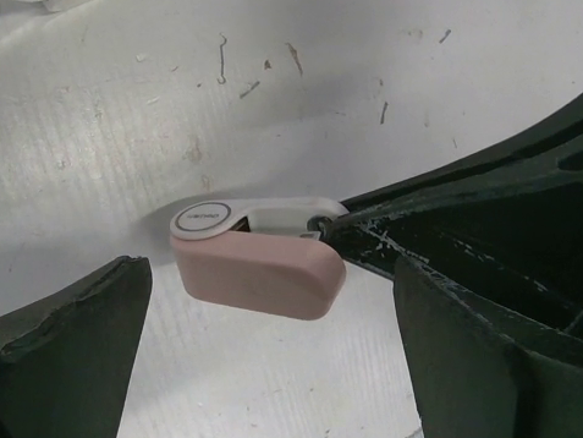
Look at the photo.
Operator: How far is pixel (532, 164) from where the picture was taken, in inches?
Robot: About 5.6 inches
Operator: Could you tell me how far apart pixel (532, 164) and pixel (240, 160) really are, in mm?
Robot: About 115 millimeters
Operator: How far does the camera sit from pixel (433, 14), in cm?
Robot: About 27.4 centimeters
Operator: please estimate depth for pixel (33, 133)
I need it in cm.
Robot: About 16.0 centimeters
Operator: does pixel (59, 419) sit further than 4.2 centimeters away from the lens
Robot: Yes
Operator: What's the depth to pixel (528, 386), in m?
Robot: About 0.071 meters
